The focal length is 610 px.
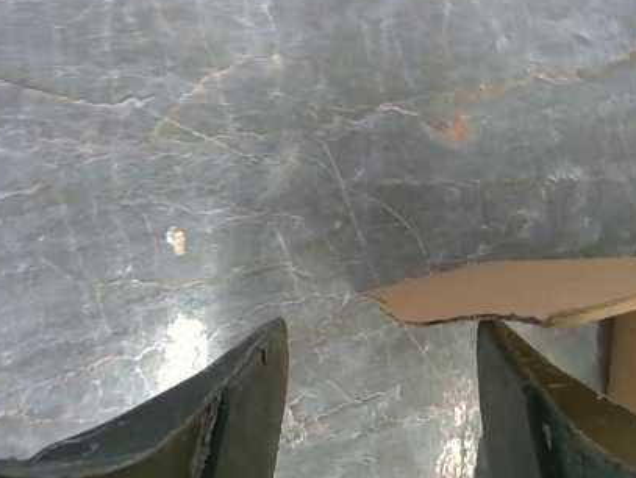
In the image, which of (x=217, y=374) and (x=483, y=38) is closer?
(x=217, y=374)

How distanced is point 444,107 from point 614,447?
8.49 inches

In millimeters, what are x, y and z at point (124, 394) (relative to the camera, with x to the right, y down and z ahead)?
(-74, 60, 245)

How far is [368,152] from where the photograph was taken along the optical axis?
0.262 meters

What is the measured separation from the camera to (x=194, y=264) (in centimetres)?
25.2

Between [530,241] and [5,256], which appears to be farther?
[530,241]

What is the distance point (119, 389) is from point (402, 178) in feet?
0.465

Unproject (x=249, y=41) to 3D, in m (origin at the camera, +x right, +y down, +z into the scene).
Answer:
(-0.028, -0.082, 0.261)

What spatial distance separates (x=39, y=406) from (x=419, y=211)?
16.8 cm

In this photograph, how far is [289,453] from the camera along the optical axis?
249 millimetres

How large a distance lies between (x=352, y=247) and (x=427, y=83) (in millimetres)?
80

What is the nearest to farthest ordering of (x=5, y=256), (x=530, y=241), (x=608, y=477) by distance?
(x=608, y=477)
(x=5, y=256)
(x=530, y=241)

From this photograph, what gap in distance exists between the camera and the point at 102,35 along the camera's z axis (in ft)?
0.837

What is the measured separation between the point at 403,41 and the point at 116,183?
0.134 metres

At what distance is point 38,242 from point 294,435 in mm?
125

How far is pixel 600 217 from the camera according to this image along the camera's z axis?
27.0cm

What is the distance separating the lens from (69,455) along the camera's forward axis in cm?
7.4

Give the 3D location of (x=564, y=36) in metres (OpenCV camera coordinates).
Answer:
(0.115, -0.094, 0.275)

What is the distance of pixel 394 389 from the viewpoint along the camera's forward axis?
0.255m

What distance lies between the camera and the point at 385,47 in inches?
10.48

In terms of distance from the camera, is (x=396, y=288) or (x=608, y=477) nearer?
(x=608, y=477)

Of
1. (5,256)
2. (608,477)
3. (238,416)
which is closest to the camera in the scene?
(608,477)

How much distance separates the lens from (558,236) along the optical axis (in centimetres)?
26.8
